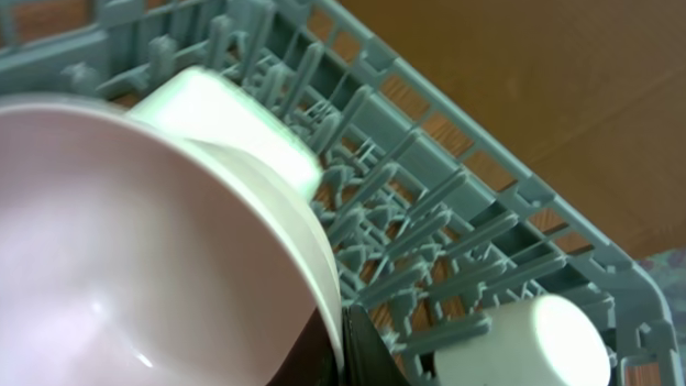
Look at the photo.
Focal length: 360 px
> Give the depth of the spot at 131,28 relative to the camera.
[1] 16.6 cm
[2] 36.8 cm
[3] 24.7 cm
3
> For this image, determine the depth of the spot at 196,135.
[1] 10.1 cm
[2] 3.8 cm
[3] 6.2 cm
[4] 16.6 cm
4
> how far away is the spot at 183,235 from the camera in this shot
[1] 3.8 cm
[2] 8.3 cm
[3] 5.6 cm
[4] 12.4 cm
4
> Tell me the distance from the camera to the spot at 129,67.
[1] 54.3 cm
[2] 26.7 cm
2
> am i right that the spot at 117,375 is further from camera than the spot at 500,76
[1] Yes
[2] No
2
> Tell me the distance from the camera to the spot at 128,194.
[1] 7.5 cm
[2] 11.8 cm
2
